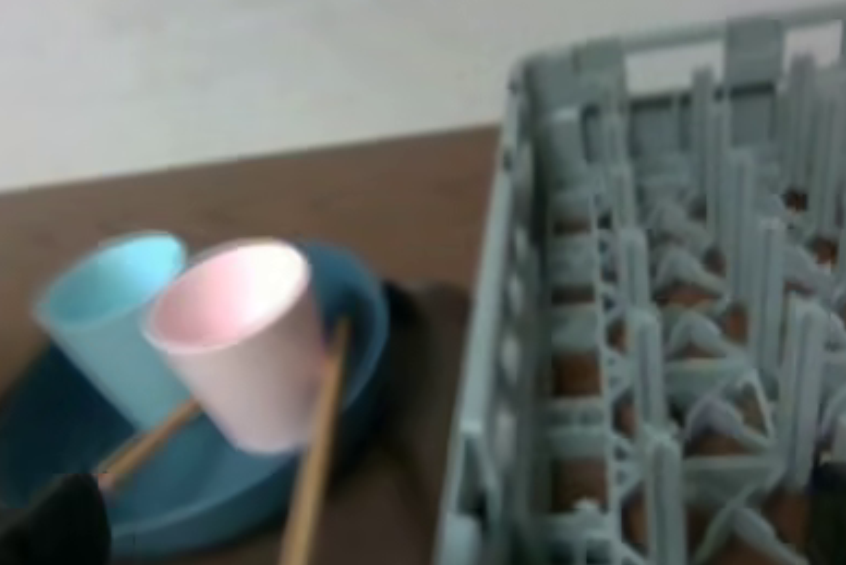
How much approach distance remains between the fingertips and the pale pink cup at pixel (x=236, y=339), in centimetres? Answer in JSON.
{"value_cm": 18.4}

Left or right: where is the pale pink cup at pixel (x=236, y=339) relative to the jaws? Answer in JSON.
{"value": "left"}

